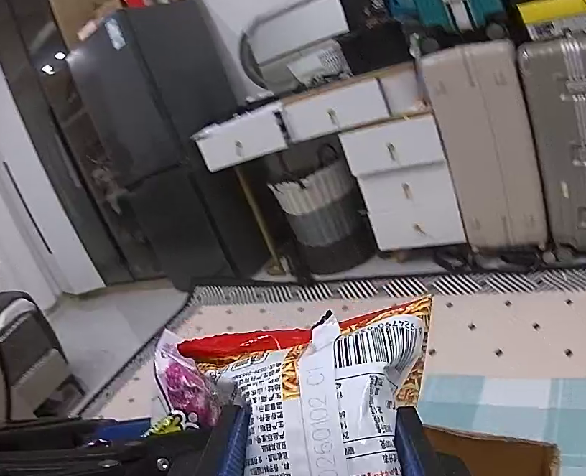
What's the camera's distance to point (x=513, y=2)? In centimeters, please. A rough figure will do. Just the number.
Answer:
134
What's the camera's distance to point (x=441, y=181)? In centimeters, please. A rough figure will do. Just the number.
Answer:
169
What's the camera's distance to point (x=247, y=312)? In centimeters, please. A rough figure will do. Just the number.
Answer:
212
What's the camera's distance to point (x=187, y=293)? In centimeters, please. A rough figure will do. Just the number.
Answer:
268
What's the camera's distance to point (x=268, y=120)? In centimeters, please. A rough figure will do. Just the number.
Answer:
188
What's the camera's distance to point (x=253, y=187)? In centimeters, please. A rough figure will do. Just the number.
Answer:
228
